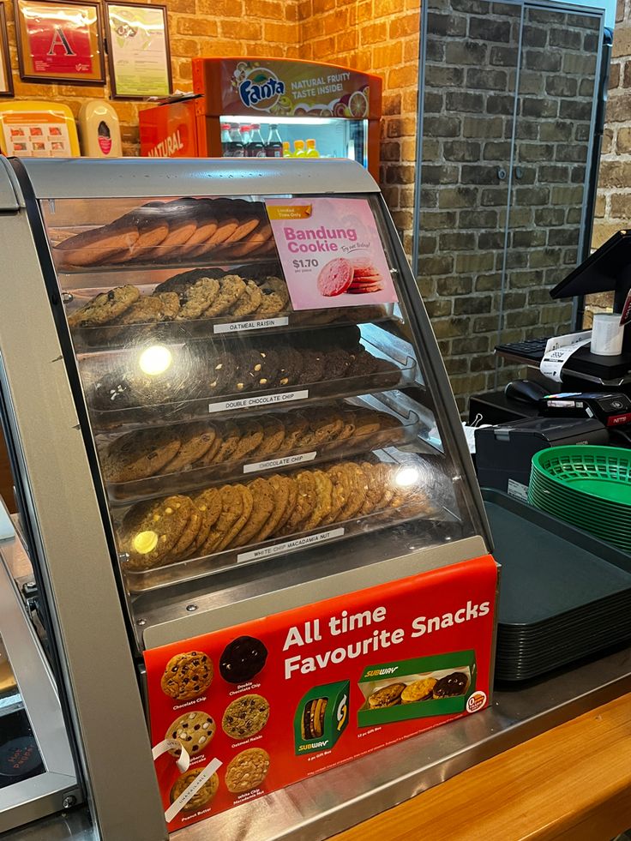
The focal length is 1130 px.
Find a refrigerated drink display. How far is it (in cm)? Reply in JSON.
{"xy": [271, 109], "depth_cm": 328.5}
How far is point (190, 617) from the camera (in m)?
1.148
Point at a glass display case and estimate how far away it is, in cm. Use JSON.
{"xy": [243, 393], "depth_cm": 126.7}
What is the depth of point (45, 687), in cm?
126.5
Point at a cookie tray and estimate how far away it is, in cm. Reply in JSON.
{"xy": [329, 532], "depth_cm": 128.1}
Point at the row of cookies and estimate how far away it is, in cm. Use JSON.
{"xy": [259, 510], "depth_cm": 125.9}
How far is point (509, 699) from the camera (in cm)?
131.2
